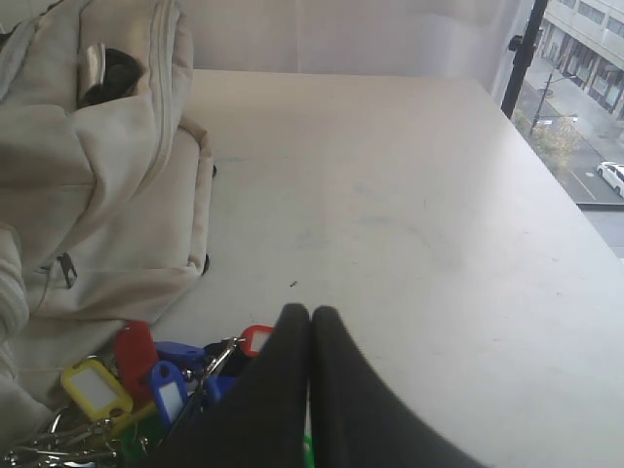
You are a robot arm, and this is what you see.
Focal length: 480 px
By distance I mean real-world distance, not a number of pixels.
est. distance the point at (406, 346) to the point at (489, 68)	23 in
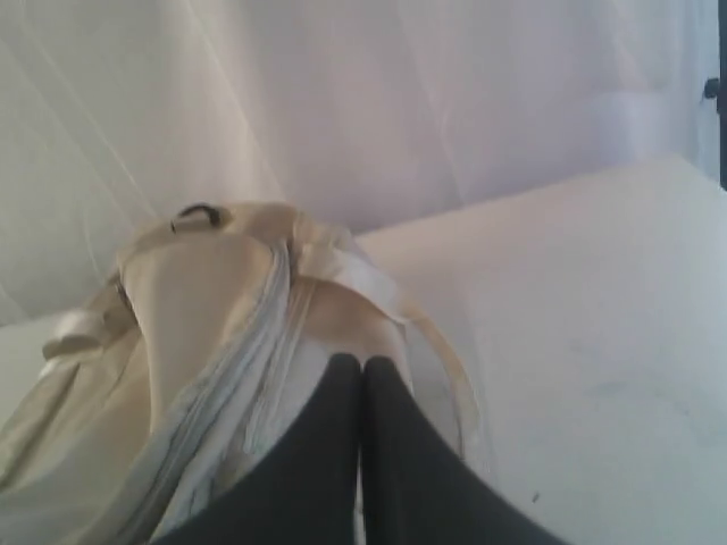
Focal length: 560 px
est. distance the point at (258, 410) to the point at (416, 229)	18 in
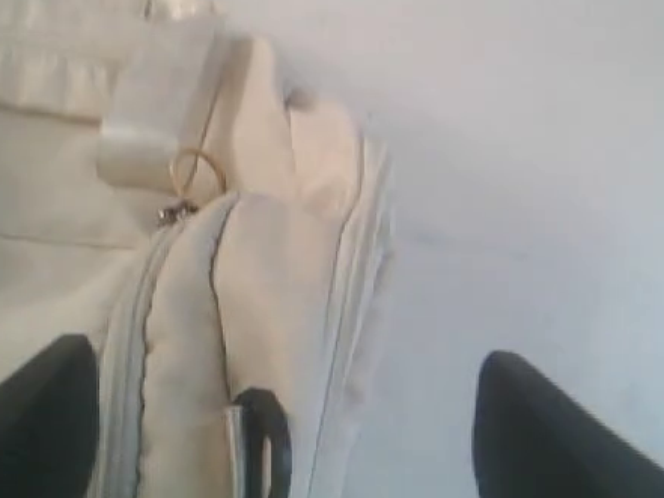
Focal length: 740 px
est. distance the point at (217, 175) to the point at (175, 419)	5 in
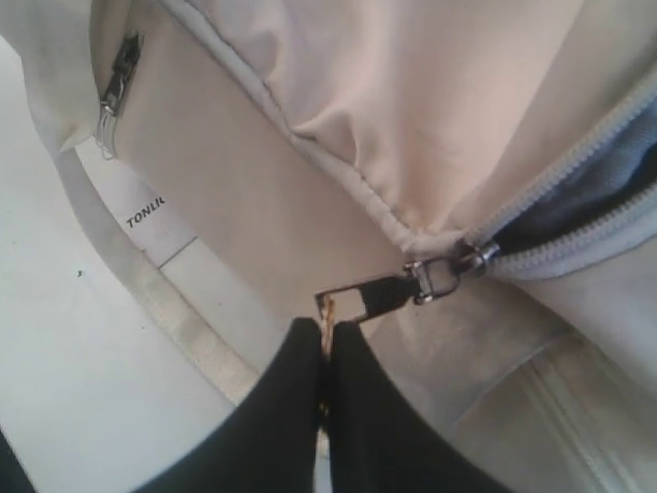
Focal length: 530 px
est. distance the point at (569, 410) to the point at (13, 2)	11 in
